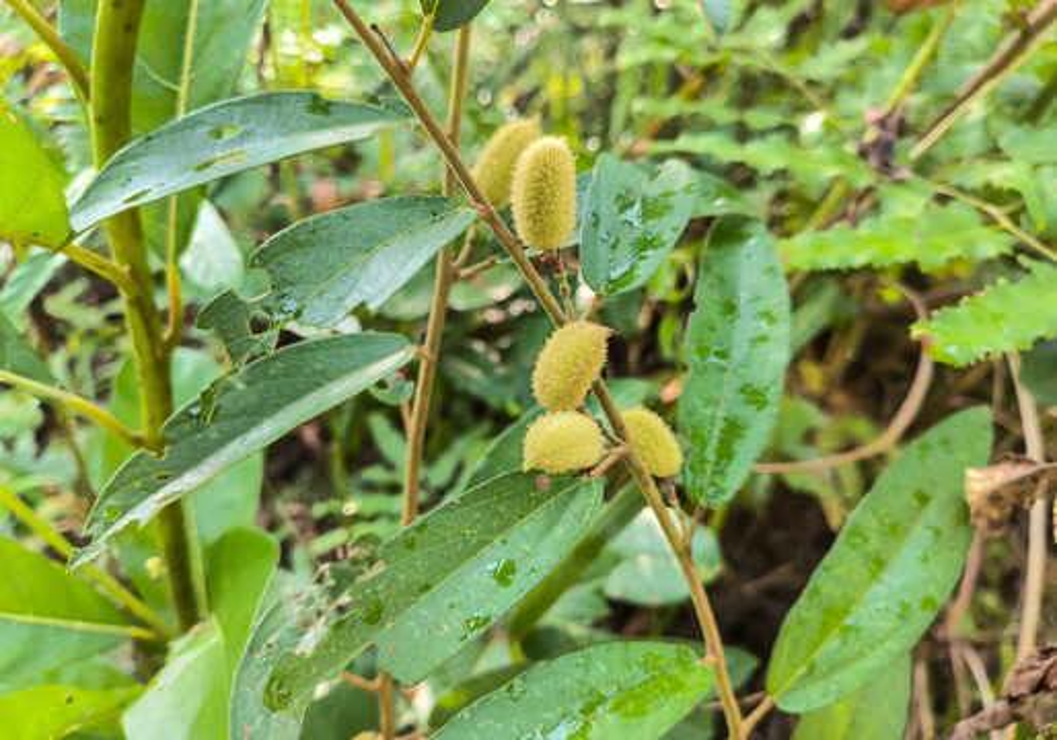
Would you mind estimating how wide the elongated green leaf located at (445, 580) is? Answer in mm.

24

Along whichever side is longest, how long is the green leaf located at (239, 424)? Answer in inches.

3.1

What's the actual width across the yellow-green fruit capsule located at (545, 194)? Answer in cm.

1.3

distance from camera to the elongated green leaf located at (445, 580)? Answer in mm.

162

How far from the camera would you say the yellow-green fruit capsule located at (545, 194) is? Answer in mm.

168

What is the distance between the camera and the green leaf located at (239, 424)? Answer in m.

0.167

